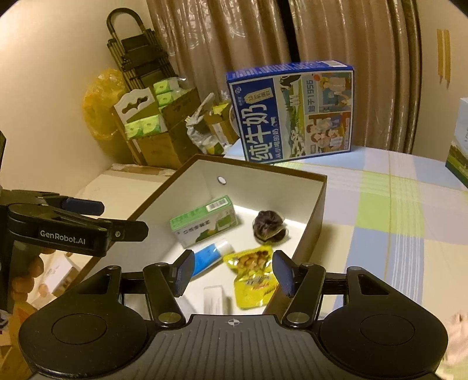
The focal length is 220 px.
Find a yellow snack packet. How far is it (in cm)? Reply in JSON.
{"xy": [251, 275], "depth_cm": 30.5}
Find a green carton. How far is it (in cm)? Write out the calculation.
Pixel: (203, 221)
Opposite edges: (175, 235), (234, 208)
Span in the image = √((234 - 175)² + (235 - 208)²) = 65 px
Actual span ≈ 11.0 cm
Distance from the camera = focal length × actual span / span in the image = 220 × 11.0 / 65 = 37.2 cm
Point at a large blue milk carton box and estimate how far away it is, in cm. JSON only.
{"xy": [292, 111], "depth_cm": 42.3}
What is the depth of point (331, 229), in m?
0.35
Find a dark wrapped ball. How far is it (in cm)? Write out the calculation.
Pixel: (269, 226)
Opposite edges: (252, 228), (286, 228)
Span in the image = 286 - 252 = 34 px
Actual span ≈ 5.7 cm
Distance from the camera = focal length × actual span / span in the image = 220 × 5.7 / 34 = 36.9 cm
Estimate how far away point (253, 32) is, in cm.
110.5
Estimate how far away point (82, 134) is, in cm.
117.2
